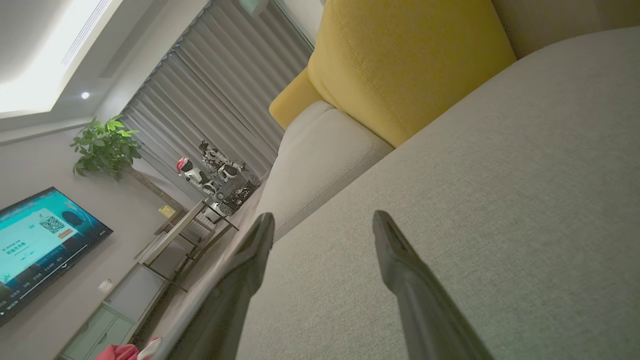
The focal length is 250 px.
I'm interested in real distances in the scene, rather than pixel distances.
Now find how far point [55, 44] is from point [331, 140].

11.3 feet

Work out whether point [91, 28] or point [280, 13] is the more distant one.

point [280, 13]

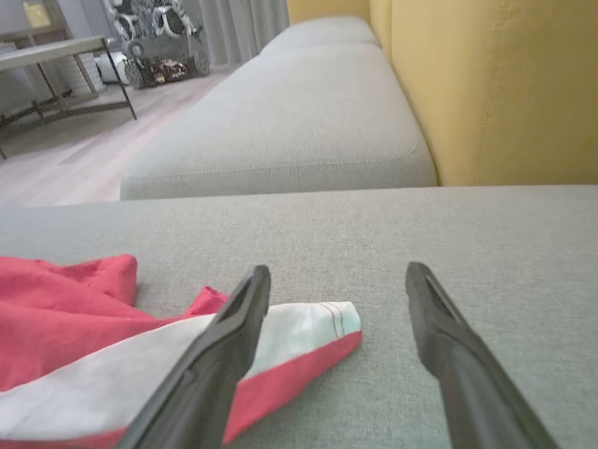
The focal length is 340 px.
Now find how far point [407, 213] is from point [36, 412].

1.0 feet

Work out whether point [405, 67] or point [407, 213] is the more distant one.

point [405, 67]

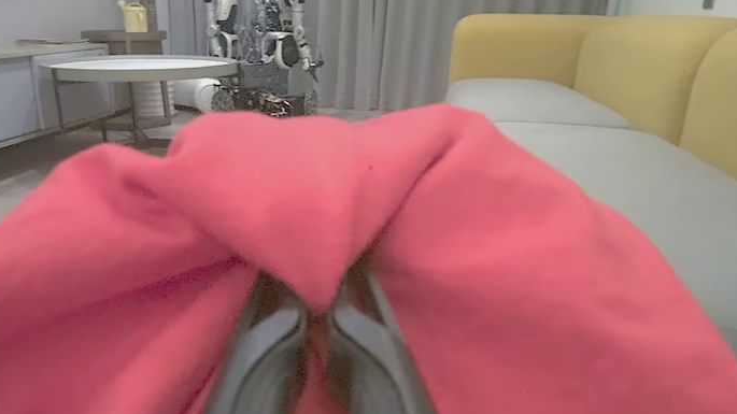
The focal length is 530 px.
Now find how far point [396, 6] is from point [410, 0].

0.3 feet

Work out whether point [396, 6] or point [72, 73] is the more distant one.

point [396, 6]

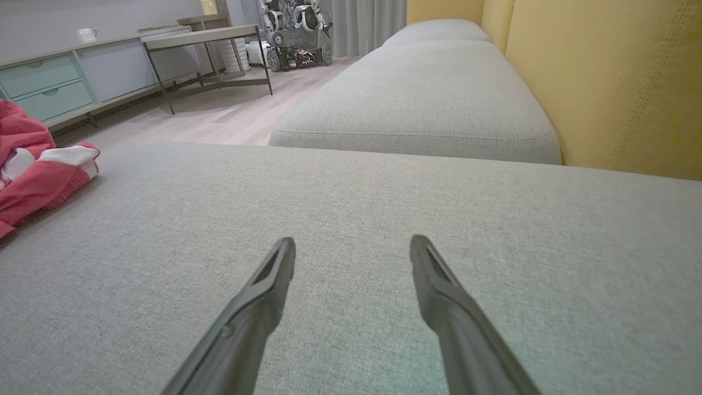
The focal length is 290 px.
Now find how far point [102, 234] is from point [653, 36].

2.1 feet

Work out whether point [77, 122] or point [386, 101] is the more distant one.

point [77, 122]

